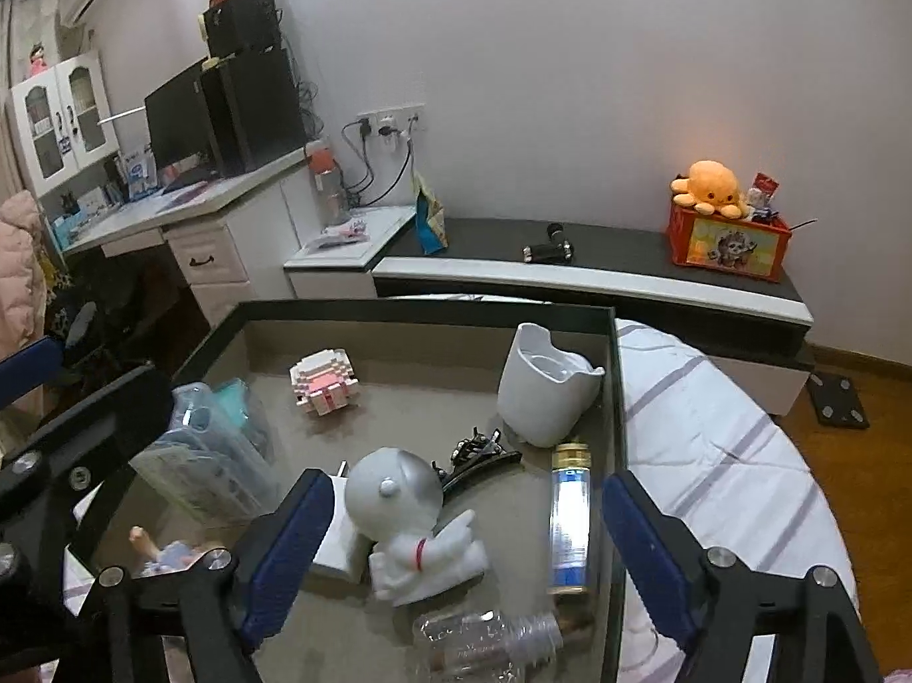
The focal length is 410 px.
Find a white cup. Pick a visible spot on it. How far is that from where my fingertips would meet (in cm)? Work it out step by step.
Where the fingertips would meet: at (469, 482), depth ≈ 12.9 cm
White cup: at (543, 393), depth ≈ 20.6 cm
Ahead = object depth − fingertip depth = 20.6 − 12.9 = 7.7 cm
Right of the fingertips ≈ 3.8 cm
Down from the fingertips ≈ -2.4 cm
Distance = √(ahead² + right² + down²) = √(7.7² + 3.8² + (-2.4)²) = 8.9 cm
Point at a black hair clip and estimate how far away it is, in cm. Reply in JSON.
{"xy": [473, 458], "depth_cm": 21.6}
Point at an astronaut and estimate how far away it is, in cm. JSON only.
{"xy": [406, 519], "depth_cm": 15.4}
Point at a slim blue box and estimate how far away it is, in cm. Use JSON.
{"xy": [570, 519], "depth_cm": 17.5}
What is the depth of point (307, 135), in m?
1.151
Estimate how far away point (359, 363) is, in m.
0.295
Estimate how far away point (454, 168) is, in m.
1.170
